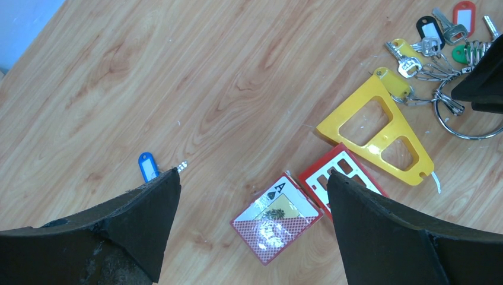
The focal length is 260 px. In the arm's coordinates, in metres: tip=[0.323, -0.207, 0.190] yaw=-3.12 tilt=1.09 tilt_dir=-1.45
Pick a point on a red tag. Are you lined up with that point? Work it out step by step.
Red tag: at (468, 12)
Where the gripper would land if lowered straight down: (279, 184)
Error right in the image ~ 0.234 m
Error up in the image ~ 0.210 m
Image right, in the arm's axes = (cos(yaw), sin(yaw)) = (cos(-3.12), sin(-3.12)) = (-1.000, -0.022)
Image up, in the arm's axes = (-sin(yaw), cos(yaw)) = (0.022, -1.000)
Move = error right * image right + error up * image up = 0.234 * (-1.000, -0.022) + 0.210 * (0.022, -1.000) = (-0.229, -0.215) m
New position = tip + move = (0.323, -0.207) + (-0.229, -0.215) = (0.094, -0.422) m
Length of the move = sqrt((-0.229)**2 + (-0.215)**2) = 0.314 m
Lined up (within 0.02 m)? 0.314 >= 0.02, so no
